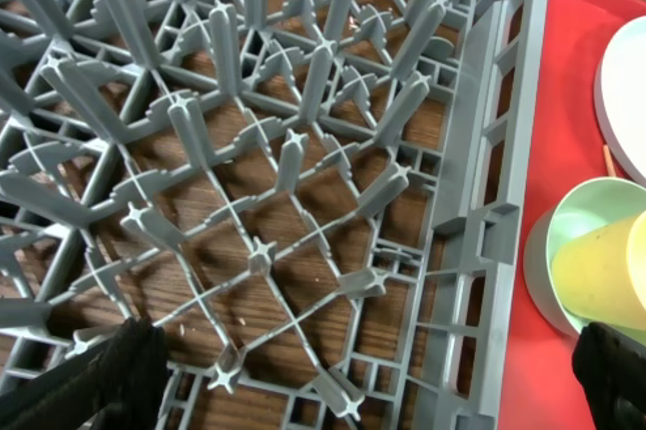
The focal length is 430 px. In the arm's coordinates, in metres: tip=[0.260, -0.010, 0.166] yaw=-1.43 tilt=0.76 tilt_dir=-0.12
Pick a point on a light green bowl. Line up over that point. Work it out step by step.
Light green bowl: at (606, 199)
Where the gripper would land: (304, 324)
Offset right in the image ≈ 0.212 m
Offset up in the image ≈ 0.088 m
Image right, in the arm's axes = (cos(yaw), sin(yaw)) = (cos(-1.43), sin(-1.43)) = (0.140, -0.990)
Image up, in the arm's axes = (-sin(yaw), cos(yaw)) = (0.990, 0.140)
Move = offset right · image right + offset up · image up = 0.212 · (0.140, -0.990) + 0.088 · (0.990, 0.140) = (0.117, -0.198) m
New position = tip + move = (0.260, -0.010) + (0.117, -0.198) = (0.377, -0.208) m
Length of the move = √(0.117² + (-0.198)²) = 0.230 m
Already lined up (within 0.02 m)? 0.230 ≥ 0.02, so no
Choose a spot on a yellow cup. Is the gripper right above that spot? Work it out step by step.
Yellow cup: at (644, 273)
Where the gripper would land: (304, 324)
Offset right in the image ≈ 0.177 m
Offset up in the image ≈ 0.028 m
Image right, in the arm's axes = (cos(yaw), sin(yaw)) = (cos(-1.43), sin(-1.43)) = (0.140, -0.990)
Image up, in the arm's axes = (-sin(yaw), cos(yaw)) = (0.990, 0.140)
Move = offset right · image right + offset up · image up = 0.177 · (0.140, -0.990) + 0.028 · (0.990, 0.140) = (0.053, -0.171) m
New position = tip + move = (0.260, -0.010) + (0.053, -0.171) = (0.313, -0.181) m
Length of the move = √(0.053² + (-0.171)²) = 0.179 m
Lined up (within 0.02 m)? 0.179 ≥ 0.02, so no
